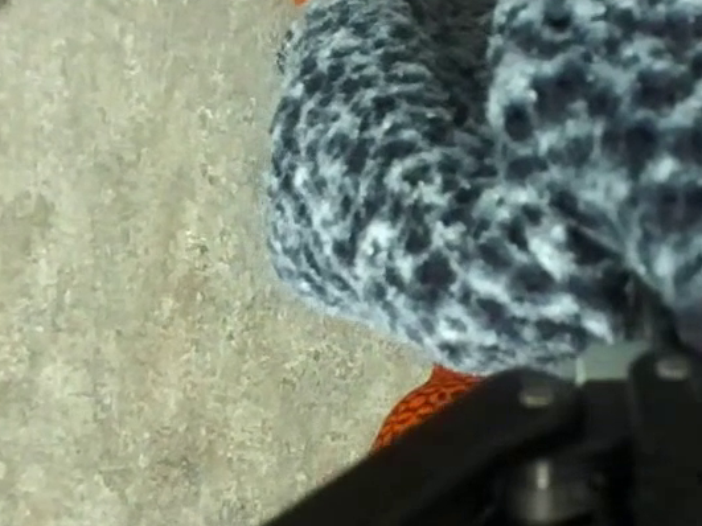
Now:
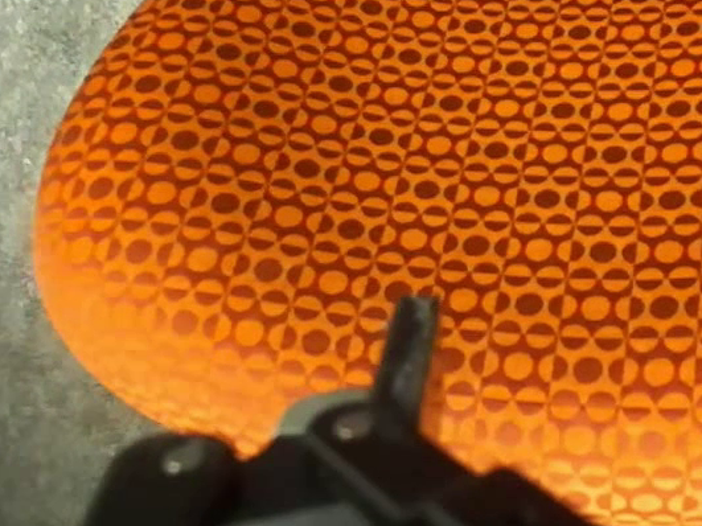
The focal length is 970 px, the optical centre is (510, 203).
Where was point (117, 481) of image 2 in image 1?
on the gripper
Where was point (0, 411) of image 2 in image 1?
out of view
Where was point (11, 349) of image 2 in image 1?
out of view
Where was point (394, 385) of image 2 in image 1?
on the gripper
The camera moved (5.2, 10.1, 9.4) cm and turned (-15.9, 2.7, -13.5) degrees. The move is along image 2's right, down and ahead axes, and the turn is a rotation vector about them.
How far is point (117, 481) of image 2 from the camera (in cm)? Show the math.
In image 1: it moves with the camera, so can't triangulate
Depth ≈ 10.4 cm
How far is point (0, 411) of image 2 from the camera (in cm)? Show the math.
In image 1: out of view, so can't triangulate
Depth ≈ 225.2 cm
